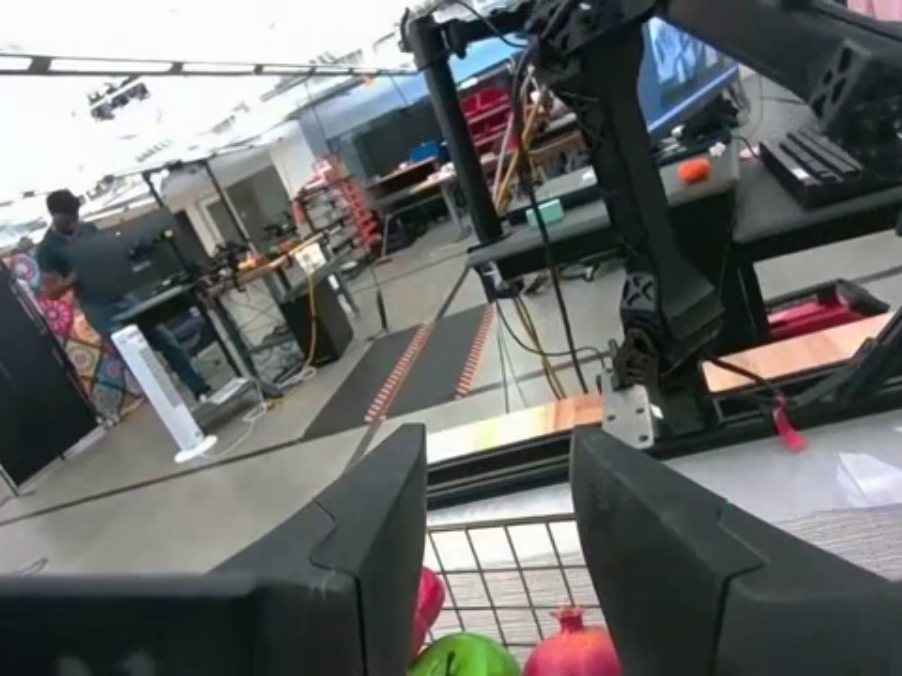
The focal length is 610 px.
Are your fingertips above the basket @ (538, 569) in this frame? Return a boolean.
True.

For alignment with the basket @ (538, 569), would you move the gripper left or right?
Right, that's it.

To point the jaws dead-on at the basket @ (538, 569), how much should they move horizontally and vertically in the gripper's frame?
It's 6.6 cm to the right and 29.1 cm down.

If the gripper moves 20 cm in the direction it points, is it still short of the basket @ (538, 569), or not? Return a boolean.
true

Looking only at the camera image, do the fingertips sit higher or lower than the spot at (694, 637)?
In the camera image, the fingertips appear higher than the spot at (694, 637).

